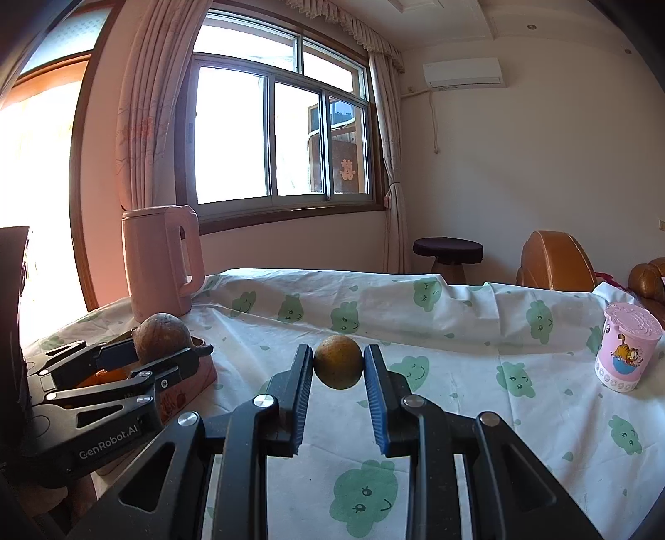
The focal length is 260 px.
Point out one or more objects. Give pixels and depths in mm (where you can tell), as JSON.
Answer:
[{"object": "worktop", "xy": [456, 333], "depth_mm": 303}, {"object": "small round yellow-brown fruit", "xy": [338, 362], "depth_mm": 113}, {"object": "dark round stool", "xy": [448, 250], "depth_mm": 1799}, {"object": "pink lidded cartoon cup", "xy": [625, 349]}]

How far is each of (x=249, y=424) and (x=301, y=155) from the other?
73.42 inches

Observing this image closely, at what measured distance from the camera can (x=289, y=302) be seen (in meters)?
0.411

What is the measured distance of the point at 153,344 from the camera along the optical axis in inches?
5.14

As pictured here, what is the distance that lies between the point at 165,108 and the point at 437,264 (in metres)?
2.106

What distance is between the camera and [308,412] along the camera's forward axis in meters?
0.217

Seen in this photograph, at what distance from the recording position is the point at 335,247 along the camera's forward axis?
1.897 meters

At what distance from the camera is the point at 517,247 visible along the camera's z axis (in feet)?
6.143

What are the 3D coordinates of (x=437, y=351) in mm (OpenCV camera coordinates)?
(130, 82, 299)

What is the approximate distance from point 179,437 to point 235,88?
171.7cm

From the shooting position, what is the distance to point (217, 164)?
3.885 feet

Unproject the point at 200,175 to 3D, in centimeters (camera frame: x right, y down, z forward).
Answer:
(-70.8, -58.2, 111.3)

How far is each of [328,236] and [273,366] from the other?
5.232ft

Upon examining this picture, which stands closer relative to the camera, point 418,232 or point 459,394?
point 459,394

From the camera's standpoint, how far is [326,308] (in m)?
0.383

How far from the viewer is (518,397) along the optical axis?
194mm

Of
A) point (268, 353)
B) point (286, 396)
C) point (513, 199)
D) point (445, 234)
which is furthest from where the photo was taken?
point (445, 234)

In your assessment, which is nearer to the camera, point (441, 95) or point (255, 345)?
point (255, 345)
